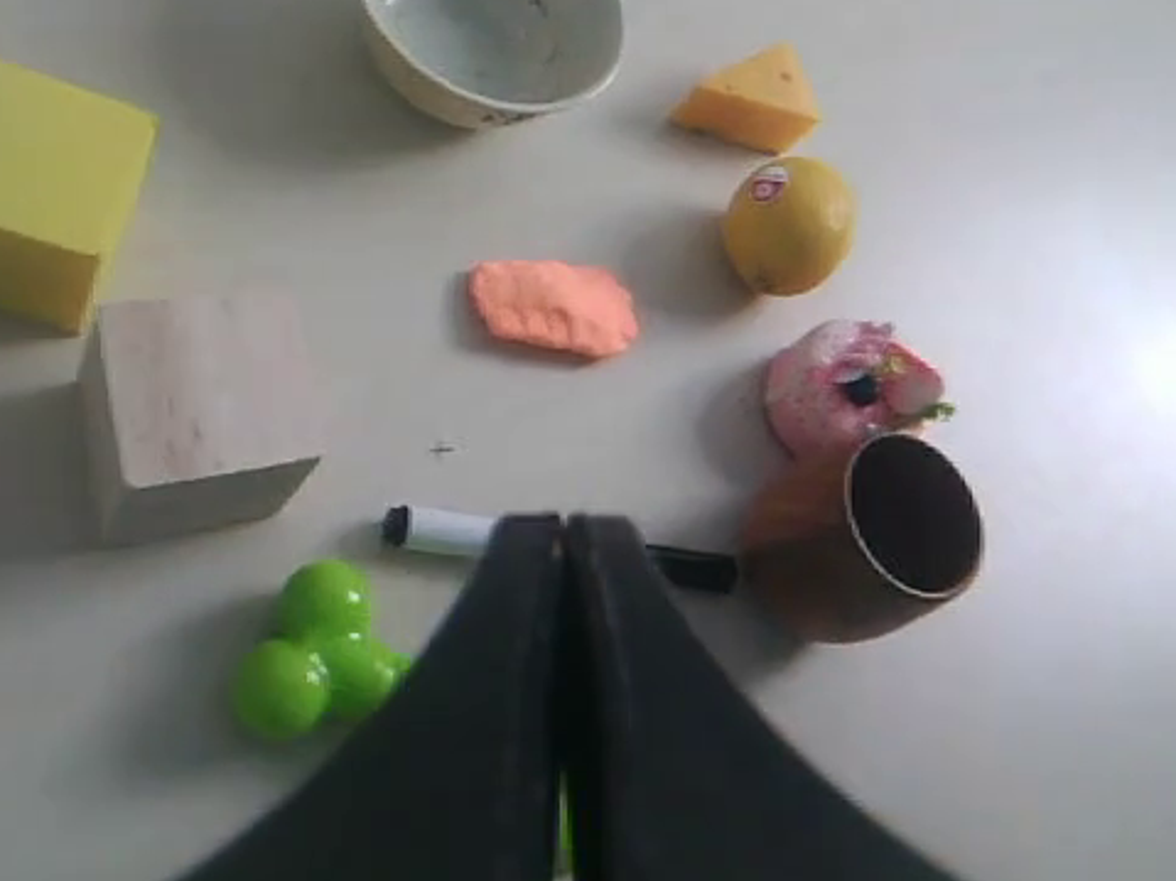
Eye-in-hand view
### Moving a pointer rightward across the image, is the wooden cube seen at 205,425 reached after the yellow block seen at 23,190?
yes

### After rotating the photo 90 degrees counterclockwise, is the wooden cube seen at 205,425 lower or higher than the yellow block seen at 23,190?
higher

